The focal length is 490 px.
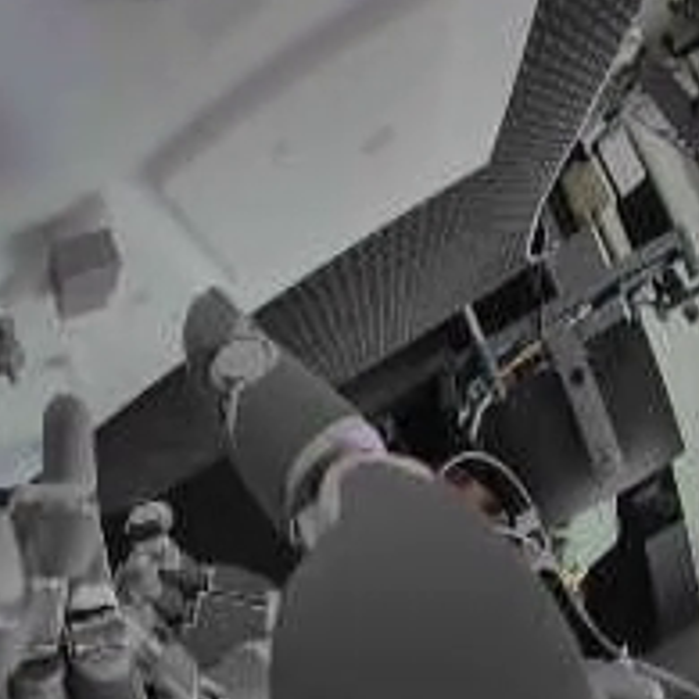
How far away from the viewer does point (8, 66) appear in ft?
0.29

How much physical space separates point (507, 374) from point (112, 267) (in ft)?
4.48

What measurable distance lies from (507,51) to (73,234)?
188 millimetres

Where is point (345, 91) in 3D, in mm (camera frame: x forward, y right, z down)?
(172, 3, -73)

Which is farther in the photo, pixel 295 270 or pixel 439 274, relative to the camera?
pixel 439 274

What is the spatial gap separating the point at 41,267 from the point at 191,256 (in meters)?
0.07

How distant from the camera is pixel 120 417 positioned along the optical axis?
32.7cm

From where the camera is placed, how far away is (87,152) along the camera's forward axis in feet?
0.42

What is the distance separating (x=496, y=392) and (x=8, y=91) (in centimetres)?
119.8

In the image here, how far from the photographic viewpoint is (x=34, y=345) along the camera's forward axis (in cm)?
18.2

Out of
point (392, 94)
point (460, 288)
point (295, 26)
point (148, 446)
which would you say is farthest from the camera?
point (460, 288)

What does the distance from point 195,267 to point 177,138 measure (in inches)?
2.97

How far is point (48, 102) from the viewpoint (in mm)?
105

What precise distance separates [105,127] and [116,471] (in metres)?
0.39

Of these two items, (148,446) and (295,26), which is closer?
(295,26)

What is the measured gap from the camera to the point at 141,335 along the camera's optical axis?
0.786 ft

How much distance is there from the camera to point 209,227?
192 millimetres

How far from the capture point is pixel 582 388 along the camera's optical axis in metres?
1.27

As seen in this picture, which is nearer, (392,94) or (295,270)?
(392,94)

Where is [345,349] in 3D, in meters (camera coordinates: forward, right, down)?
(0.546, -0.004, 0.000)

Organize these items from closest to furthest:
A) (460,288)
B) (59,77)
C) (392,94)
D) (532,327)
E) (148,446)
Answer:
(59,77), (392,94), (148,446), (460,288), (532,327)

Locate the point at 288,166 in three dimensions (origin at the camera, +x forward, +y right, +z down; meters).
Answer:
(0.191, -0.021, -0.058)

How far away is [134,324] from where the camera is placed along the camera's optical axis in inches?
8.82
